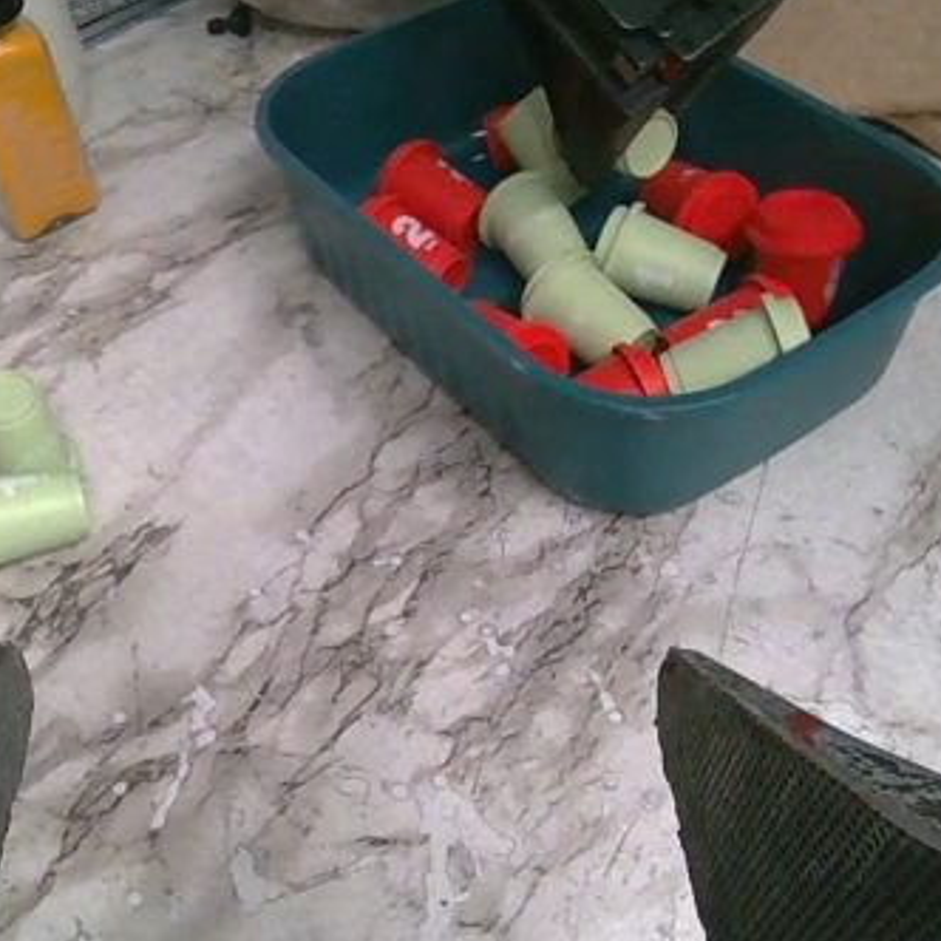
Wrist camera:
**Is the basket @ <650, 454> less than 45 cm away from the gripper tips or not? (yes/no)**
yes

